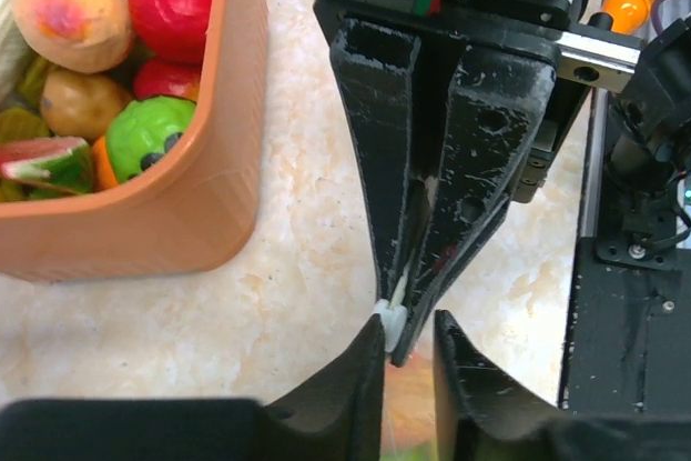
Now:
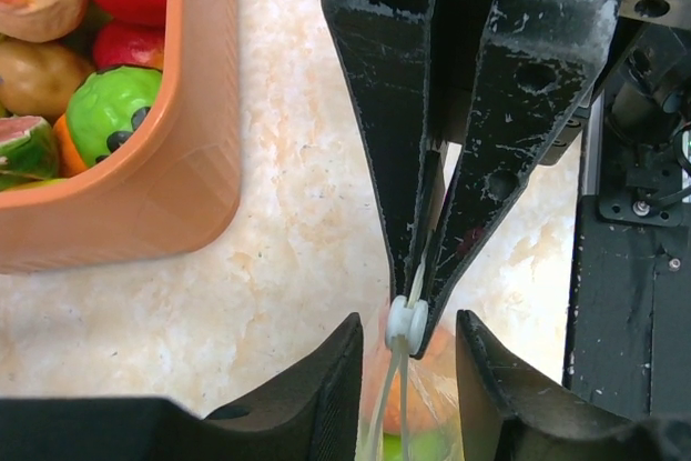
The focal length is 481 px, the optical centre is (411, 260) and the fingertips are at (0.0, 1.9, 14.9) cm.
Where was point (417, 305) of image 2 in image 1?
[397, 308]
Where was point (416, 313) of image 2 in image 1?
[395, 315]
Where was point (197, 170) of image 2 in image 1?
[219, 193]
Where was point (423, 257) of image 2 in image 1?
[405, 271]
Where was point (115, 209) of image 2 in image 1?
[142, 224]
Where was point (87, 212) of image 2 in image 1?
[115, 225]
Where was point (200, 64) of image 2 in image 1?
[230, 98]
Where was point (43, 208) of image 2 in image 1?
[75, 217]
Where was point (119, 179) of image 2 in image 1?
[149, 195]
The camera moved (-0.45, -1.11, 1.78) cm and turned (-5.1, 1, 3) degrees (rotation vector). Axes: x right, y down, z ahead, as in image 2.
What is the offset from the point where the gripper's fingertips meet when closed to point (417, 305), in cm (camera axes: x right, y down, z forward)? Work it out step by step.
Match in image 1: (397, 308)
Lens distortion: small
Without the rotation = (397, 308) rotated by (5.1, -1, -3) degrees = (390, 266)
Shift in y = 266 - 305 = -39 px
Pixels from centre = 266 - 260 = 6 px
Depth = (focal length * move down - pixels from centre * move ahead) / shift = (481 * (-1.11) - 6 * 1.78) / (-39) = (-533.91 - 10.68) / (-39) = -544.59 / (-39) = 14.0 cm
Right of the camera = (x - centre x) * depth / focal length = (417 - 411) * 14.0 / 481 = 0.2 cm
Down from the camera = (y - centre y) * depth / focal length = (305 - 260) * 14.0 / 481 = 1.3 cm
Offset = (right, down, depth) - fingertips = (0.2, 1.3, 14.0) - (0.0, 1.9, 14.9) = (0.2, -0.6, -0.9) cm
Between the fingers? maybe
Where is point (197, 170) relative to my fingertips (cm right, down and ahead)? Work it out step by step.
Match in image 1: (219, 193)
Lens distortion: small
Without the rotation = (219, 193) rotated by (5.1, -1, -3) degrees = (202, 159)
Shift in y = 159 - 170 = -11 px
Pixels from centre = 159 - 260 = -101 px
Depth = (focal length * move down - pixels from centre * move ahead) / shift = (481 * (-1.11) - (-101) * 1.78) / (-11) = (-533.91 - (-179.78)) / (-11) = -354.13 / (-11) = 32.2 cm
Right of the camera = (x - centre x) * depth / focal length = (197 - 411) * 32.2 / 481 = -14.3 cm
Down from the camera = (y - centre y) * depth / focal length = (170 - 260) * 32.2 / 481 = -6.0 cm
Offset = (right, down, depth) - fingertips = (-14.3, -6.0, 32.2) - (0.0, 1.9, 14.9) = (-14.3, -7.9, 17.3) cm
Between the fingers? no
